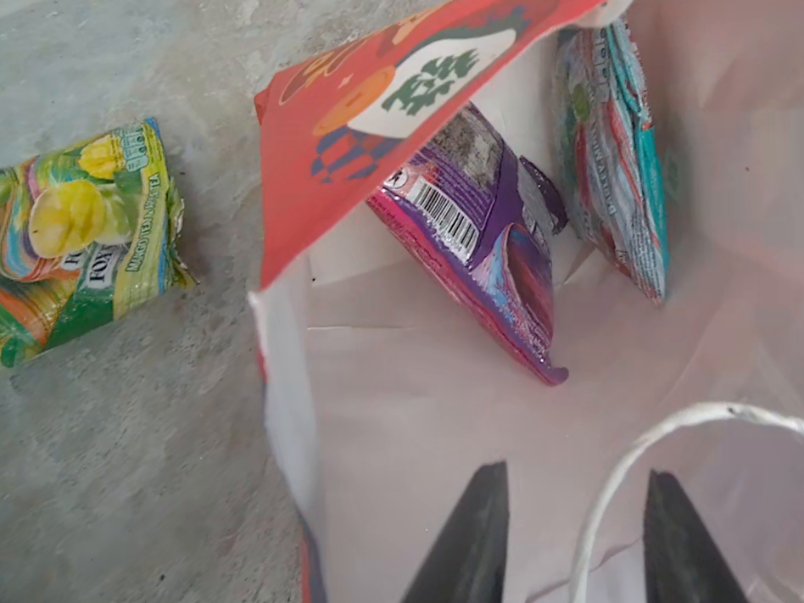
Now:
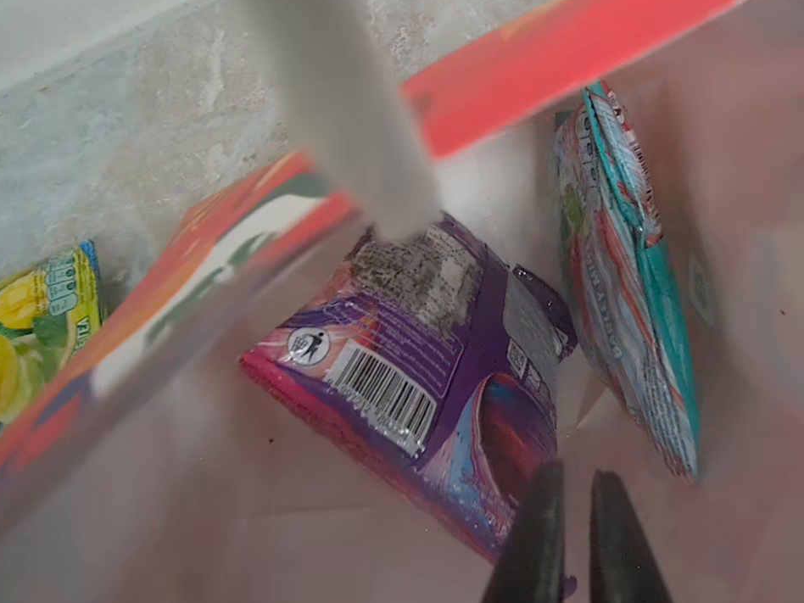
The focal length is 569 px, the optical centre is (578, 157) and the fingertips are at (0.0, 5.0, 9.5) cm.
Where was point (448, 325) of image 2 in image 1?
[483, 181]
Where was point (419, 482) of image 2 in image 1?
[468, 281]
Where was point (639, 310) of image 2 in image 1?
[633, 177]
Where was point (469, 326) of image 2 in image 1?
[496, 187]
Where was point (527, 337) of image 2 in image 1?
[533, 207]
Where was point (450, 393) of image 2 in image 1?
[487, 227]
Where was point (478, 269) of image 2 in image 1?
[498, 149]
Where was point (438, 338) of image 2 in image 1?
[477, 189]
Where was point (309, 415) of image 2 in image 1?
[393, 222]
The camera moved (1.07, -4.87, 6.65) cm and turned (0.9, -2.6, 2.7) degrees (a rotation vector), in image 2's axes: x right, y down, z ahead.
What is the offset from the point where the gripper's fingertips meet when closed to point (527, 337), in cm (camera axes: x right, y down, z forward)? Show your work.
Match in image 1: (533, 207)
Lens distortion: small
Corrected for the turn = (533, 207) rotated by (-0.9, 2.6, -2.7) degrees = (561, 217)
Shift in y = 217 − 337 = -120 px
Pixels from centre = 217 − 157 = 60 px
Depth = (focal length × move down − pixels from centre × move ahead) ÷ shift = (569 × (-4.87) − 60 × 6.65) ÷ (-120) = (-2771.03 − 399) ÷ (-120) = -3170.03 ÷ (-120) = 26.4 cm
Right of the camera ≈ -2.4 cm
Down from the camera ≈ 7.8 cm
Offset = (right, down, depth) − fingertips = (-2.4, 7.8, 26.4) − (0.0, 5.0, 9.5) = (-2.4, 2.8, 16.9) cm
Between the fingers? no
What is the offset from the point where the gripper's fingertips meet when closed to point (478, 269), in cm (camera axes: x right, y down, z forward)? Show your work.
Match in image 1: (498, 149)
Lens distortion: small, but non-square pixels can throw off triangulation
Estimated depth ≈ 25.6 cm
Right of the camera ≈ -4.5 cm
Down from the camera ≈ 4.7 cm
Offset = (right, down, depth) − fingertips = (-4.5, 4.7, 25.6) − (0.0, 5.0, 9.5) = (-4.5, -0.3, 16.1) cm
Between the fingers? no
